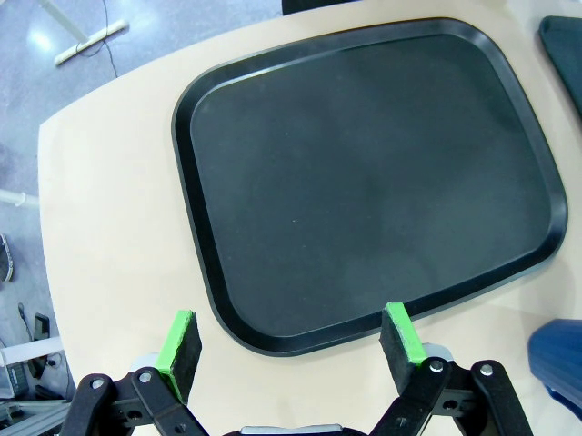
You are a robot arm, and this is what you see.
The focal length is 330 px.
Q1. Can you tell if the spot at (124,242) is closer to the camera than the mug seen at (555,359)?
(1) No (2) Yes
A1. 1

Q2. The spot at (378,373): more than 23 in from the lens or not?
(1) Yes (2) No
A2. 2

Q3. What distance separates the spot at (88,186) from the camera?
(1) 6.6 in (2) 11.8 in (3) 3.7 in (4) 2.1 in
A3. 2

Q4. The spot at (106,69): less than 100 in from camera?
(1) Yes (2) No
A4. 1

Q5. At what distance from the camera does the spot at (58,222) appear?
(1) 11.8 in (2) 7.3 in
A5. 1

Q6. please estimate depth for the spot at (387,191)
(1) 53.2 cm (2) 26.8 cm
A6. 2

